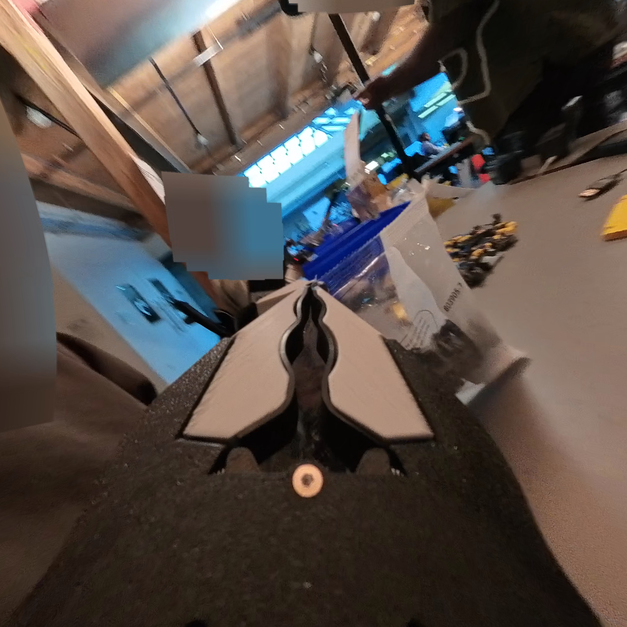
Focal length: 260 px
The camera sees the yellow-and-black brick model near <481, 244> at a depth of 41 centimetres.
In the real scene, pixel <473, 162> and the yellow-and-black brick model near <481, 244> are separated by 385 centimetres, point to point.
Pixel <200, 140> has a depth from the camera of 465 centimetres.
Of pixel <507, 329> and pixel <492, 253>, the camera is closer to pixel <507, 329>.
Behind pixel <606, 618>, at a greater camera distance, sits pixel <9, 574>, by 5 centimetres.
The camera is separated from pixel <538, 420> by 16 centimetres.
